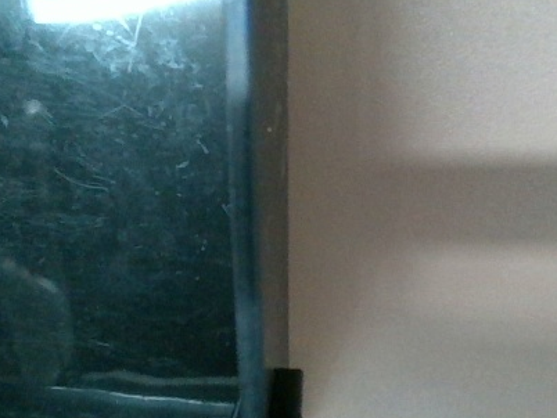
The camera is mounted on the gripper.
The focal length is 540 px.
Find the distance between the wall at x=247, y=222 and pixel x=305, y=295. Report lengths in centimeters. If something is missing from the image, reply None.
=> 13.2 cm
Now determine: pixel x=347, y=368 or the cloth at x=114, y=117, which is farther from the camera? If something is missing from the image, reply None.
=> None
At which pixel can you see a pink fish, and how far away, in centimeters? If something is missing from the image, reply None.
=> None
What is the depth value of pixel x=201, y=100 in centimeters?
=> 19.3 cm
